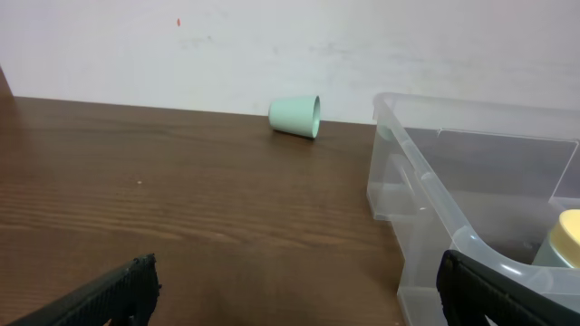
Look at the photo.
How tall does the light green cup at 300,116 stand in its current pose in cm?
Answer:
About 6.3 cm
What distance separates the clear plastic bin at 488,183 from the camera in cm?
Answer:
About 41.4 cm
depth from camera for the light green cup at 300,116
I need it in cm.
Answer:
About 51.3 cm
